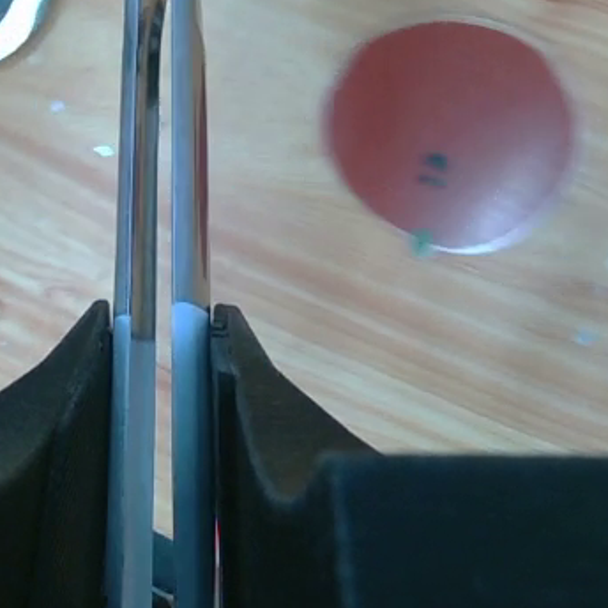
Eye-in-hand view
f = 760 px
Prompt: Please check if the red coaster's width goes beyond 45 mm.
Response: yes

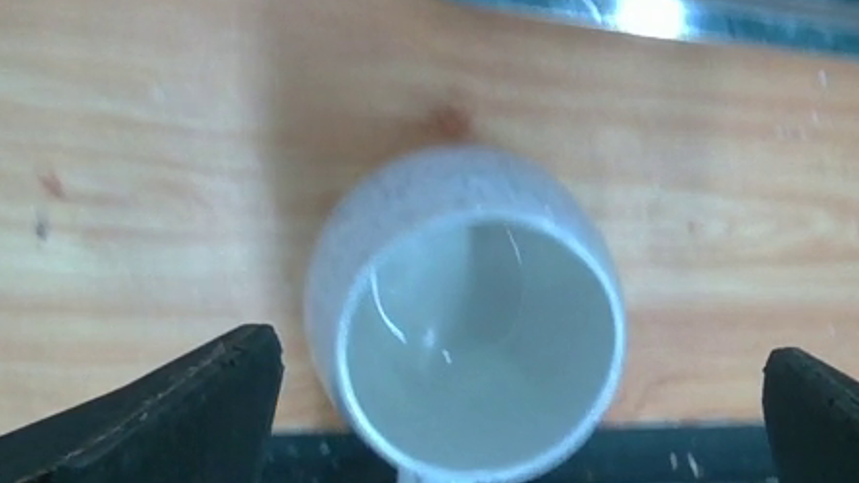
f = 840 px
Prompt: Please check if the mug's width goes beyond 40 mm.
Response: yes

